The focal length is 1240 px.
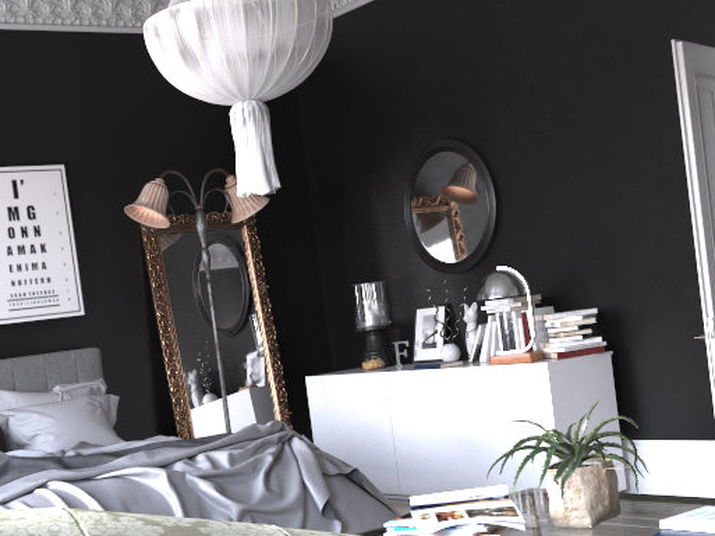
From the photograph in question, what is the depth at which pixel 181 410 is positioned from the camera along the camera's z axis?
8.77 m

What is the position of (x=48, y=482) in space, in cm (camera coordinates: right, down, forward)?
(-147, 102, 576)

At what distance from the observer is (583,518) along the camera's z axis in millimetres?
3813

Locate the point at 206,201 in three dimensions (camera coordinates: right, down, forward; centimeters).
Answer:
(-113, -50, 930)

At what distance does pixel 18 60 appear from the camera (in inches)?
334

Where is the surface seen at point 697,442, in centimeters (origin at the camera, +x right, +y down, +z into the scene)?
(196, 101, 717)

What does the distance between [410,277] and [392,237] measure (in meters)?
0.35

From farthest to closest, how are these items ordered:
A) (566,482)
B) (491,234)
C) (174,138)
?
(174,138) → (491,234) → (566,482)

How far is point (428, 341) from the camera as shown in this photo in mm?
8814

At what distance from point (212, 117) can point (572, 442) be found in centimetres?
597

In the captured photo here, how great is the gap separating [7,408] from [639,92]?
4360mm

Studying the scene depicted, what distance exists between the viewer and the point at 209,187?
9328mm

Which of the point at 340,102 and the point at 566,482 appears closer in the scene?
the point at 566,482

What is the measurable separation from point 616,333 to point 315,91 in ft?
11.1

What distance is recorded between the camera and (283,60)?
4.97 metres

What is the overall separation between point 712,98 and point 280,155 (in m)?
4.28

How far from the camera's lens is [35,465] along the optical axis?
604 cm

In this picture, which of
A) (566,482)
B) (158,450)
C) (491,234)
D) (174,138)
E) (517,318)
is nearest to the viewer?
(566,482)

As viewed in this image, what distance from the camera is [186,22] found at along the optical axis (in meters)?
4.86

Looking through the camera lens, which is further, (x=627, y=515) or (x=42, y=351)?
(x=42, y=351)

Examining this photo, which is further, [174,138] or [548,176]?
[174,138]

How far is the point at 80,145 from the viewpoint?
8.70 meters

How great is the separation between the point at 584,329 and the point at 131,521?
19.8 ft
